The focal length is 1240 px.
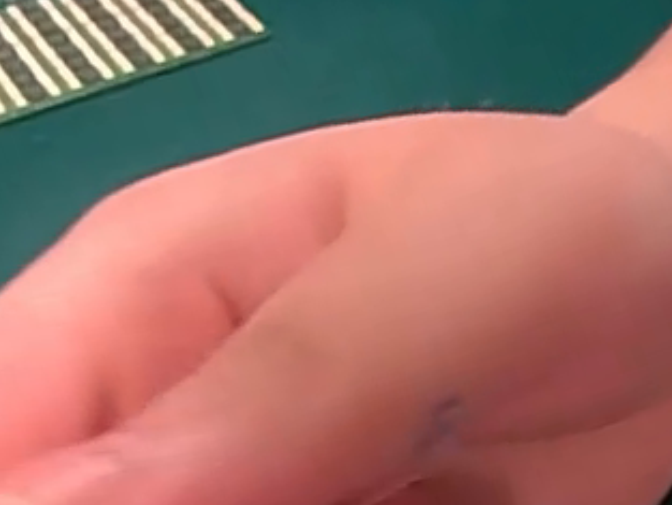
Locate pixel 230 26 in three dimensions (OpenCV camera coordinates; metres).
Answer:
(-0.034, -0.072, 0.404)

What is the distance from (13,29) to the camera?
396 millimetres

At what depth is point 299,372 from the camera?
0.10 meters

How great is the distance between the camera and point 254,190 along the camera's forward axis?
0.426ft

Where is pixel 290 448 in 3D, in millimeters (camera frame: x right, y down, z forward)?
(-4, 16, 99)

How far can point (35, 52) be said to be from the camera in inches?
15.28

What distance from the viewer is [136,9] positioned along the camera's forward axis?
1.344ft

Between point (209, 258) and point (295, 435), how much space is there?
30 mm

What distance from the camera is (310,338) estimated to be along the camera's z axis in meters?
0.10

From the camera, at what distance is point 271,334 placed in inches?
4.20

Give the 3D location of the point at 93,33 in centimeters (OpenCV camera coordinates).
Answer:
(-7.7, -6.9, 39.7)

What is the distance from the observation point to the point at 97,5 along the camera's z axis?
1.343 feet

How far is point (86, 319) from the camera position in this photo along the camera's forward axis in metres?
0.12
